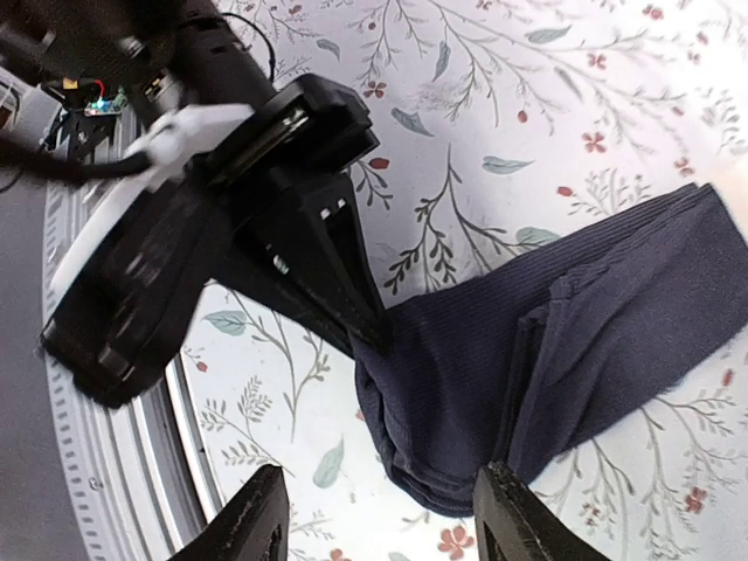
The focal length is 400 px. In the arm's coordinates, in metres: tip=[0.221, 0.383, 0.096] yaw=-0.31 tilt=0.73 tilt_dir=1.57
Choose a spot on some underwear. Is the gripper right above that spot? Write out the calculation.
Underwear: at (512, 365)
Going straight down, the gripper lands at: (424, 439)
Offset right in the image ≈ 0.039 m
Offset up in the image ≈ 0.029 m
Image right, in the arm's axes = (cos(yaw), sin(yaw)) = (cos(-0.31), sin(-0.31)) = (0.952, -0.305)
Image up, in the arm's axes = (-sin(yaw), cos(yaw)) = (0.305, 0.952)
Move = offset right × image right + offset up × image up = 0.039 × (0.952, -0.305) + 0.029 × (0.305, 0.952) = (0.046, 0.016) m
Target = tip + move = (0.221, 0.383) + (0.046, 0.016) = (0.267, 0.399) m
Length of the move = √(0.046² + 0.016²) = 0.049 m
Lined up (within 0.02 m)? 0.049 ≥ 0.02, so no
